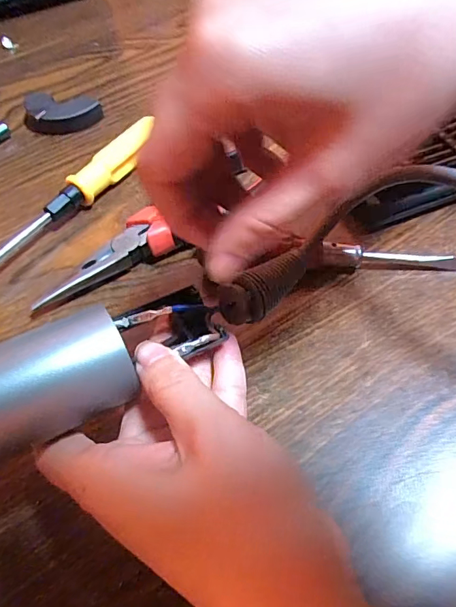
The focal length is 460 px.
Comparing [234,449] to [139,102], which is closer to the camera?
[234,449]

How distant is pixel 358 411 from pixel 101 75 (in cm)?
33.7

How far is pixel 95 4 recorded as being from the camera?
1.516 ft

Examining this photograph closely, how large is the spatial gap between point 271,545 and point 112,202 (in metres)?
0.227

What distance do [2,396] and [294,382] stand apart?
12.0cm

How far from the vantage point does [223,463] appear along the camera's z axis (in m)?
0.132

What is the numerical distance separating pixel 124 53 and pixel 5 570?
389 millimetres

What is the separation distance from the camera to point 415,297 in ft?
0.765

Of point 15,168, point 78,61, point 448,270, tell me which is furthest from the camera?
point 78,61

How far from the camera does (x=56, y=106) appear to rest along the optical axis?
1.122 ft

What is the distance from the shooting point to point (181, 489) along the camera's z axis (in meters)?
0.132

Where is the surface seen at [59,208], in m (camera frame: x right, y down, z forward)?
(-0.100, -0.056, 0.273)

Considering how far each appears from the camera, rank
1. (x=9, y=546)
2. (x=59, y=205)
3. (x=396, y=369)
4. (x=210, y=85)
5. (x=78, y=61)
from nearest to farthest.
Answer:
1. (x=210, y=85)
2. (x=9, y=546)
3. (x=396, y=369)
4. (x=59, y=205)
5. (x=78, y=61)

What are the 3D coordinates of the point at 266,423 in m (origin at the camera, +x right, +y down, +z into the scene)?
(0.017, 0.052, 0.201)

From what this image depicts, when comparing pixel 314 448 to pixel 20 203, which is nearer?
pixel 314 448

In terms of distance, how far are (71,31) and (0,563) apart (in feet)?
1.442

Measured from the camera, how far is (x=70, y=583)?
0.559 feet

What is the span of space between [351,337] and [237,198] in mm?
108

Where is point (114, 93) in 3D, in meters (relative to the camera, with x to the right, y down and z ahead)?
(-0.089, -0.165, 0.362)

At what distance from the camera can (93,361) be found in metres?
0.159

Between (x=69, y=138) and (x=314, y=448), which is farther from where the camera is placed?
(x=69, y=138)

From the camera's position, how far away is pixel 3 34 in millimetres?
429

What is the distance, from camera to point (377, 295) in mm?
235
